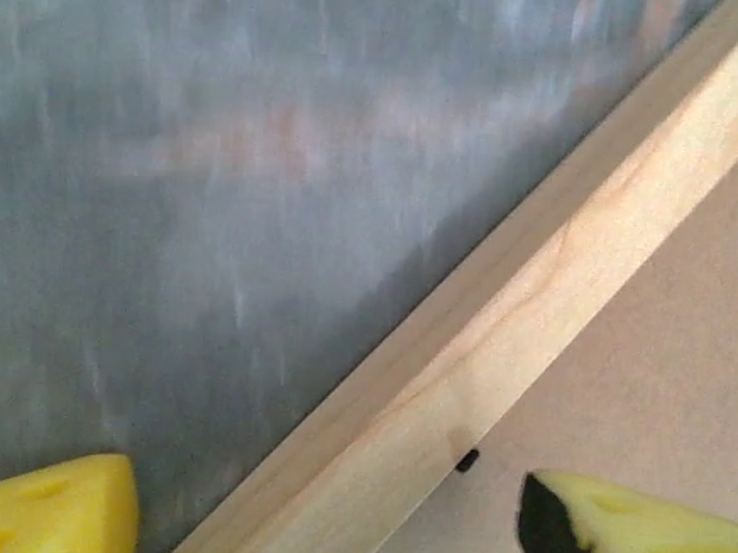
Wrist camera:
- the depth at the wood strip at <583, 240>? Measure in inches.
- 4.1 in
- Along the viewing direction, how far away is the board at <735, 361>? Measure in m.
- 0.141 m
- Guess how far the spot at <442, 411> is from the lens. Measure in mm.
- 98 mm
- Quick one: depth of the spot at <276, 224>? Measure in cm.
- 9.6 cm
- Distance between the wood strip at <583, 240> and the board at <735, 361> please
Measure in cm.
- 6.0 cm
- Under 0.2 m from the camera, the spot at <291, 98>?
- Yes
